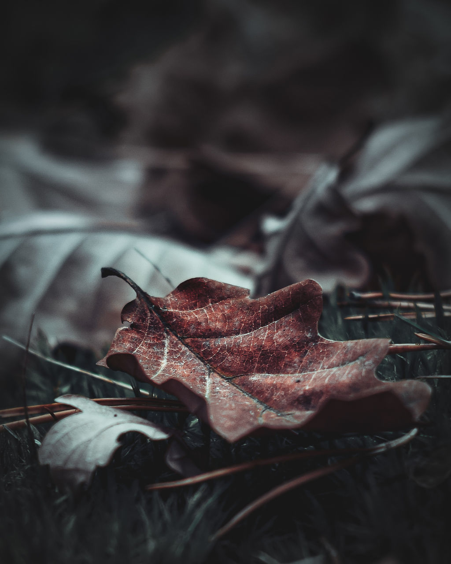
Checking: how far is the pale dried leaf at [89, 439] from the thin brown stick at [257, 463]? 4.5 cm
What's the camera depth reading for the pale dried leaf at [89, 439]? 14.1 cm
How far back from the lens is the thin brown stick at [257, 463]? 13.4 cm
